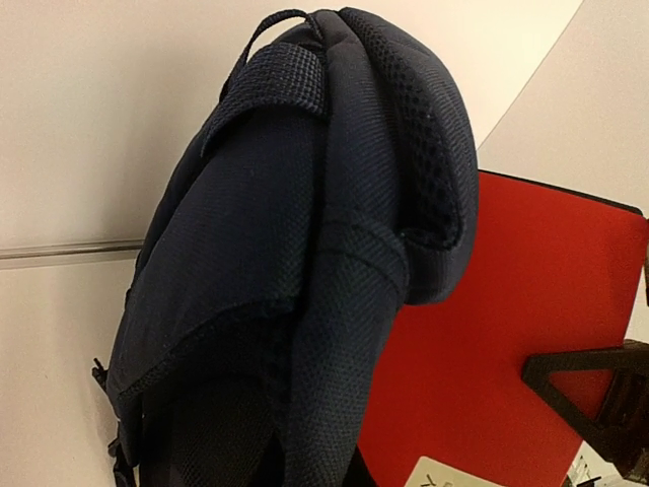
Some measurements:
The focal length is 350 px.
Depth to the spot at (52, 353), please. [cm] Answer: 34.4 centimeters
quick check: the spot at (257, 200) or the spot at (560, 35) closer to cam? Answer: the spot at (257, 200)
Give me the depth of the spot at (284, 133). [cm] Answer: 7.6 centimeters
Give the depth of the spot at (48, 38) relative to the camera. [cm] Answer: 24.8 centimeters
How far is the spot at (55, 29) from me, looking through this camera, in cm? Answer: 24.6 centimeters
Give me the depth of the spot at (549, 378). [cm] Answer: 14.9 centimeters
